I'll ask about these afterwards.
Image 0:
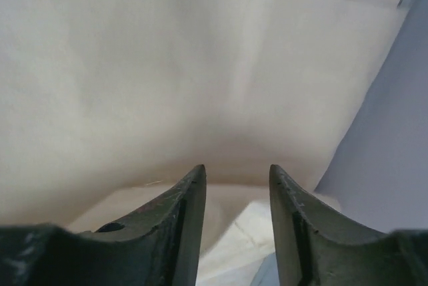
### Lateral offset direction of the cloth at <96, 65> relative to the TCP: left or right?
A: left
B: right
A: left

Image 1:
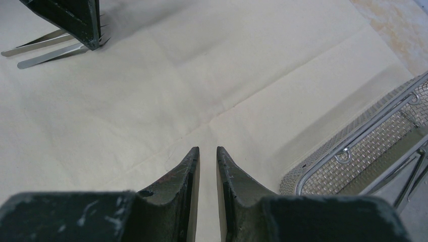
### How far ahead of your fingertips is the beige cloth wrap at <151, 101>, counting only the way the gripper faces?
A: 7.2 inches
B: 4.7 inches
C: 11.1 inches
B: 4.7 inches

